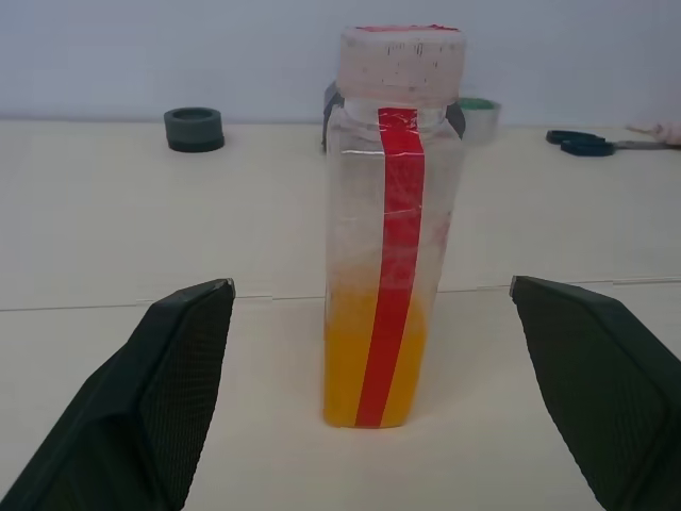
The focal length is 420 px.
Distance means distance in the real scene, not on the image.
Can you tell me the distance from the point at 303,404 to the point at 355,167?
119 millimetres

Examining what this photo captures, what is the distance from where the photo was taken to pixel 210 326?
0.08m

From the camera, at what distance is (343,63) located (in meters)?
0.12

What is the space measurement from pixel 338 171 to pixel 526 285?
2.44 inches

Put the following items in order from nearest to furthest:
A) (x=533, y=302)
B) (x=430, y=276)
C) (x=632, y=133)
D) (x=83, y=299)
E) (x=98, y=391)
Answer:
(x=98, y=391) → (x=533, y=302) → (x=430, y=276) → (x=83, y=299) → (x=632, y=133)

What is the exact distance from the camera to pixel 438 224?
0.14 metres

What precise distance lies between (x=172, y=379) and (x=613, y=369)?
0.07m

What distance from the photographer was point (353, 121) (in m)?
0.13

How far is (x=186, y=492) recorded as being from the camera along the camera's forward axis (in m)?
0.07

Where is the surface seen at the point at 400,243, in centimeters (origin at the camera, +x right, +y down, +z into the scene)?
(2.0, -0.5, 13.7)

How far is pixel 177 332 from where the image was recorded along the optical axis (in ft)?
0.23

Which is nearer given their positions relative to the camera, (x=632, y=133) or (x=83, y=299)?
(x=83, y=299)

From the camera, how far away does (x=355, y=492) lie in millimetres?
161

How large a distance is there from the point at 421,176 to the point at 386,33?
4.1cm

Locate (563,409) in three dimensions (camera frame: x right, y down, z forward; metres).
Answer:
(0.044, 0.030, 0.081)

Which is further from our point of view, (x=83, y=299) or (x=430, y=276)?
(x=83, y=299)

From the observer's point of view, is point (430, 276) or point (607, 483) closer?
point (607, 483)

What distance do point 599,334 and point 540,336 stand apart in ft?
0.07

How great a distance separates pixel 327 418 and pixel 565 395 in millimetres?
125

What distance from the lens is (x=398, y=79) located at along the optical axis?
11.7 cm

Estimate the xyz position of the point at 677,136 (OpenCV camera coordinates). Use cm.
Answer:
(45.9, -16.5, 55.9)

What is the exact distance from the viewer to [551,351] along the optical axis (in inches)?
3.37

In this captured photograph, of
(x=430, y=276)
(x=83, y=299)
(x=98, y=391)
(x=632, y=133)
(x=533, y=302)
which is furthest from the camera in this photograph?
(x=632, y=133)
